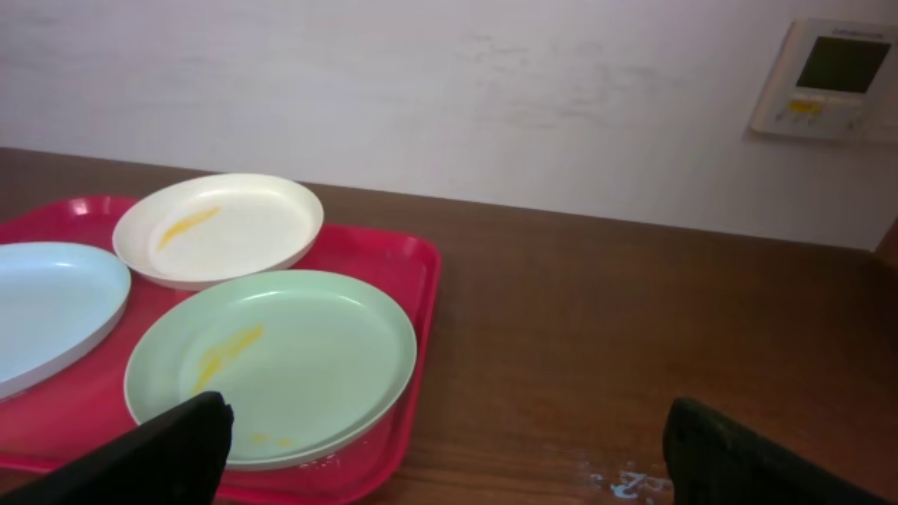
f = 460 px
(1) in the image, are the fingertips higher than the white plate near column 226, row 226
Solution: No.
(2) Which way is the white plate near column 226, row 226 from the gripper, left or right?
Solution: left
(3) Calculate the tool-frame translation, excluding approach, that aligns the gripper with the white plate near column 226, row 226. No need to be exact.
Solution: You'd move 23cm left and 10cm down.
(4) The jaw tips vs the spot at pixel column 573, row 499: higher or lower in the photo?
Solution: The jaw tips are higher in the photo.
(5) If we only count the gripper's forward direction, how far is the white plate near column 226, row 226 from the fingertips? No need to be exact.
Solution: Around 37cm forward.
